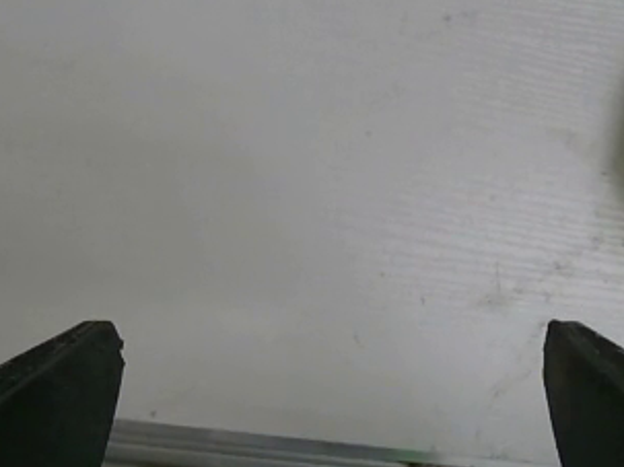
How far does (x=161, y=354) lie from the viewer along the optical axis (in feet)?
1.238

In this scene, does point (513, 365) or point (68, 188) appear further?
point (513, 365)

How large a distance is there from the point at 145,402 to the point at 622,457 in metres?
0.314

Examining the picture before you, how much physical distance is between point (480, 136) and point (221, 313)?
14.0 cm

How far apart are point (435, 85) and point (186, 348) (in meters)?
0.165

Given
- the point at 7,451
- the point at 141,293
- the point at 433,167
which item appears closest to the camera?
the point at 7,451

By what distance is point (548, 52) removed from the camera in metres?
0.319

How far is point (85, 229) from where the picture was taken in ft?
1.155

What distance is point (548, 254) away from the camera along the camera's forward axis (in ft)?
1.164

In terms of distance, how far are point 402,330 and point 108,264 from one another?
0.444 ft

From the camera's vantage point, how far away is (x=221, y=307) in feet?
1.204

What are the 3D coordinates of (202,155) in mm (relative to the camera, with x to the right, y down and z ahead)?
(-45, -32, 338)

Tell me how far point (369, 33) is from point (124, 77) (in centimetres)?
9.8

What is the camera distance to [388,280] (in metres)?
0.361

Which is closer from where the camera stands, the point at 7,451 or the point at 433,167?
the point at 7,451

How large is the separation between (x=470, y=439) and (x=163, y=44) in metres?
0.237

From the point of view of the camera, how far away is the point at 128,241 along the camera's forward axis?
13.94 inches

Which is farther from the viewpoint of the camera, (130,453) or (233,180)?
(130,453)

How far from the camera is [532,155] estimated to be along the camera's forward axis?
13.24 inches

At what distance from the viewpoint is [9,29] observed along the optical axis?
0.318 metres

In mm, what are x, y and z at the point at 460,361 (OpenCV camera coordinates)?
(71, 61, 378)

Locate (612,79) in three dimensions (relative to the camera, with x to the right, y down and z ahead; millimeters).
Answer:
(123, -63, 323)

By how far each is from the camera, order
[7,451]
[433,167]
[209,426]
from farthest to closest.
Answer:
[209,426] > [433,167] > [7,451]
